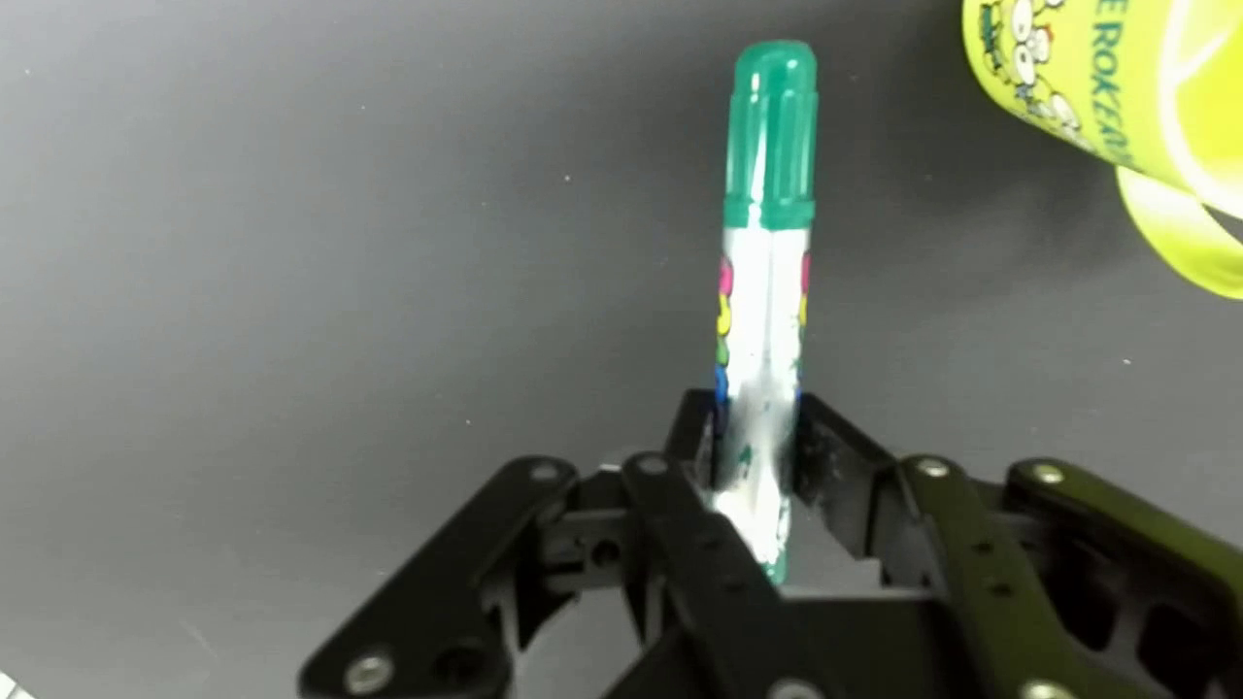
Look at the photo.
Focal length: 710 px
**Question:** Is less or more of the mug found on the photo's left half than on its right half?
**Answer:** Less.

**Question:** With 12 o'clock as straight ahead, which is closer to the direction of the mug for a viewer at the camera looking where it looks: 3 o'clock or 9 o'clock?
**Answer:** 3 o'clock.

